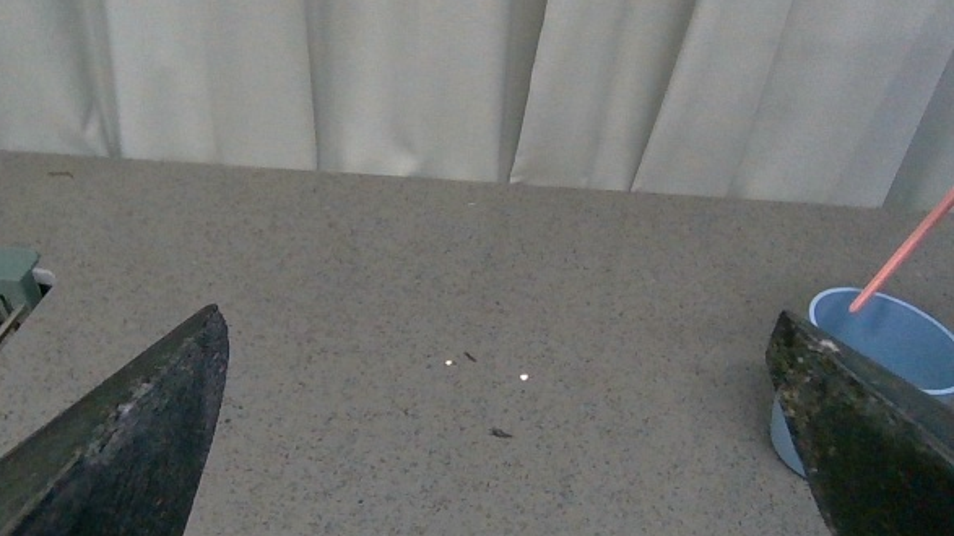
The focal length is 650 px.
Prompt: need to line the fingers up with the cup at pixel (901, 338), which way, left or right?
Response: Right for the cup at pixel (901, 338).

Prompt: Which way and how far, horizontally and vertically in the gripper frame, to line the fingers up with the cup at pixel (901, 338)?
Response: Go 0.270 meters right and 0.191 meters down.

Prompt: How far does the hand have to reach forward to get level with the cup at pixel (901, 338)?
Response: Estimated 0.215 meters.

